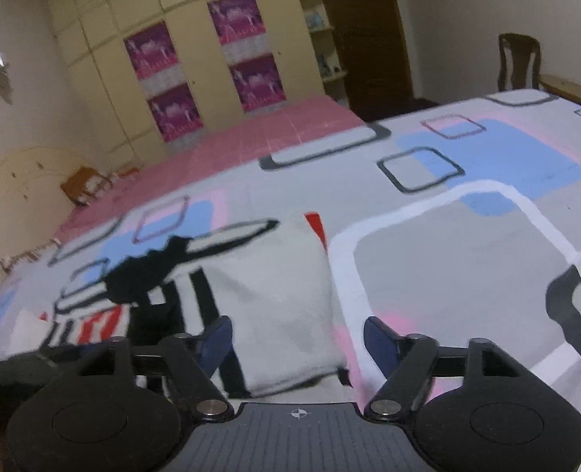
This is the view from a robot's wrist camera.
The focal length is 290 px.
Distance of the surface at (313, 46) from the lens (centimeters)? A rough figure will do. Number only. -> 231
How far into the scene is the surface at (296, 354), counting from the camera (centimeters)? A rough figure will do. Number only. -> 22
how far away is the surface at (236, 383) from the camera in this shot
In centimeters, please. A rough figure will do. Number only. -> 21
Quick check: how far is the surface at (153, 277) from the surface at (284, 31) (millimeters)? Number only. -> 2499
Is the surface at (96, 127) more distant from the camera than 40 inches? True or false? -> true
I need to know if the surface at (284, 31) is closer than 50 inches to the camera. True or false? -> false
